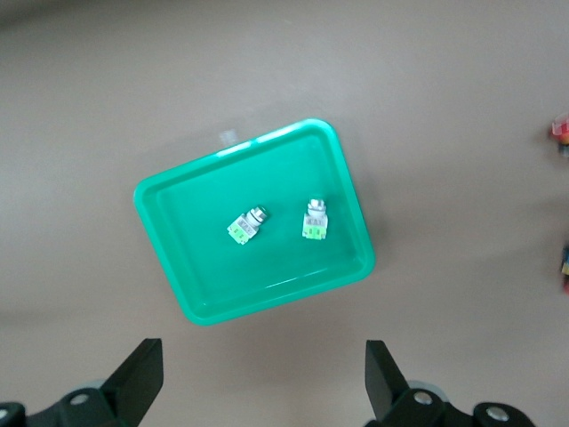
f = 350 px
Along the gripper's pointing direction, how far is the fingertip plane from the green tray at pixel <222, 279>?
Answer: 42 centimetres.
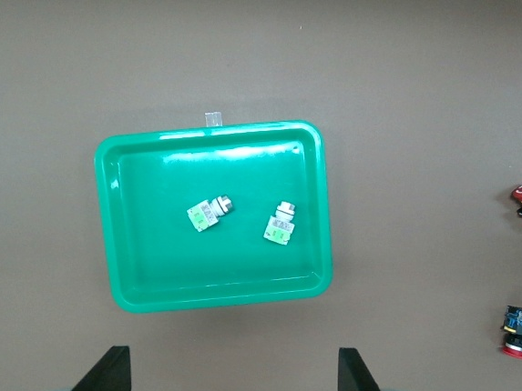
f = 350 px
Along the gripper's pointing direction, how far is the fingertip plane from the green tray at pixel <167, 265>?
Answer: 39 centimetres.
